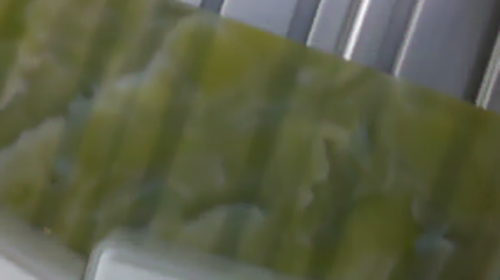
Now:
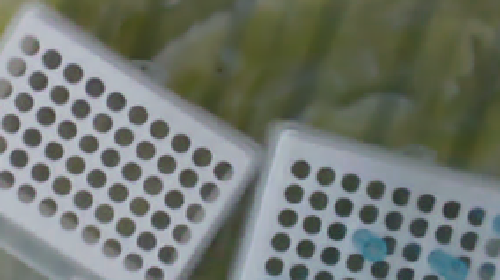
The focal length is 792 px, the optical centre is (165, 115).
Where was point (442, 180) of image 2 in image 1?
out of view
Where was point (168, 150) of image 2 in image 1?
out of view
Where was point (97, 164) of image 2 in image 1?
out of view
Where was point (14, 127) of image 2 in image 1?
out of view
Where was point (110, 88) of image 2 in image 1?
out of view
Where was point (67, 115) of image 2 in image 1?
out of view
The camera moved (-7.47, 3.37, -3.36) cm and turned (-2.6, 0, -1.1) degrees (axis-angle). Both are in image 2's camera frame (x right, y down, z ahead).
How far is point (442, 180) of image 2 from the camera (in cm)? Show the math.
Same point in image 1: out of view, so can't triangulate
Estimated depth: about 32.2 cm
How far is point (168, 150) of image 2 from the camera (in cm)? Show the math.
Same point in image 1: out of view, so can't triangulate
Estimated depth: about 32.2 cm
